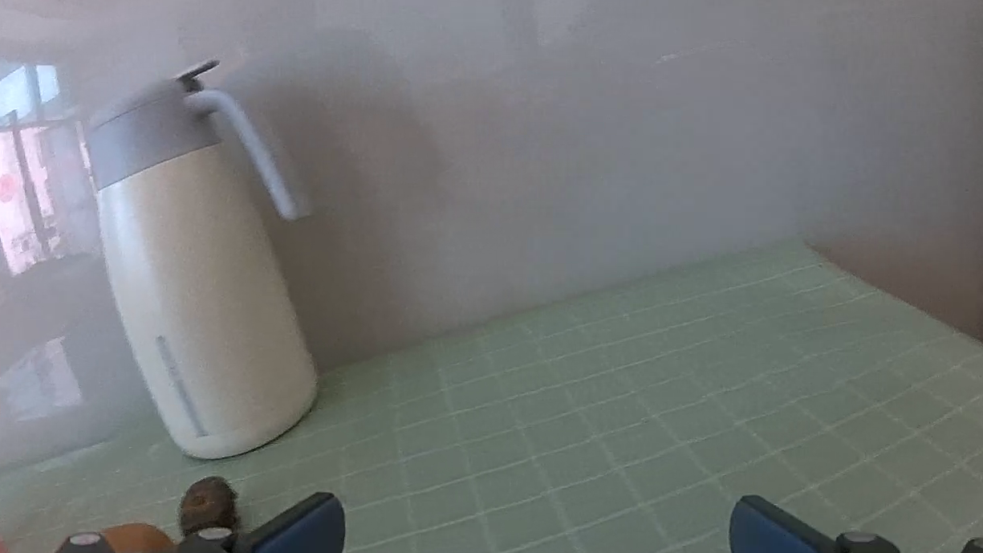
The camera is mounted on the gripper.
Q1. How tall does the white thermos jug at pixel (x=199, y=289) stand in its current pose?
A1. 0.246 m

